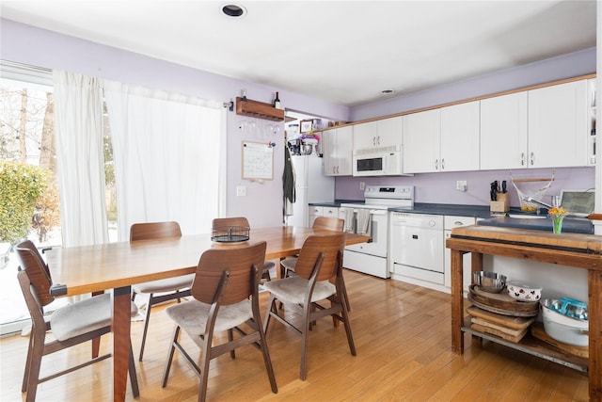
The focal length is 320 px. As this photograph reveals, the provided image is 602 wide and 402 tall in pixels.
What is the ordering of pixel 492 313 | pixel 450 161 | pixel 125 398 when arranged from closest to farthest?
pixel 125 398 → pixel 492 313 → pixel 450 161

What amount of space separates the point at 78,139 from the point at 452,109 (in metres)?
3.75

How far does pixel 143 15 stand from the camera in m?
2.35

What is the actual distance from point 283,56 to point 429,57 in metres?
1.43

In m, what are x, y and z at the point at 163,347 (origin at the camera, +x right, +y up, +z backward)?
(-0.99, -1.06, -2.28)

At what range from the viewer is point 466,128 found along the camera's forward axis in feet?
11.5

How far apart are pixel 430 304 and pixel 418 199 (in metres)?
1.57

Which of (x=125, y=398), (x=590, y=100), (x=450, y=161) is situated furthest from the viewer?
(x=450, y=161)

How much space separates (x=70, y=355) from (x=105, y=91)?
2103 millimetres

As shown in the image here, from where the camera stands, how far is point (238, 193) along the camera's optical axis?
3.68m

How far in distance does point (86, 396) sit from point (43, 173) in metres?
1.88

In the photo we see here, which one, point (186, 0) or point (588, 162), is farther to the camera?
point (588, 162)

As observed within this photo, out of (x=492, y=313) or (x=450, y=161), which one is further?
(x=450, y=161)

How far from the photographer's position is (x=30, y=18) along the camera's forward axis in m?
2.38

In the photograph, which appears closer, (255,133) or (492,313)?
(492,313)

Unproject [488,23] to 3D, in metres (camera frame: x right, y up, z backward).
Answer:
(1.45, 1.38, -2.45)

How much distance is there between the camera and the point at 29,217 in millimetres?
2635

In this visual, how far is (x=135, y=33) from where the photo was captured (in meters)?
2.62

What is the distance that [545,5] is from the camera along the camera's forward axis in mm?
2227

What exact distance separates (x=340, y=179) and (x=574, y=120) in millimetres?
2999

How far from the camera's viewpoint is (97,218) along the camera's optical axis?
2719 mm

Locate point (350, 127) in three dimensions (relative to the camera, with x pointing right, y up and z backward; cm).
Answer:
(73, 108, -466)

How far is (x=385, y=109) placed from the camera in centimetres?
459
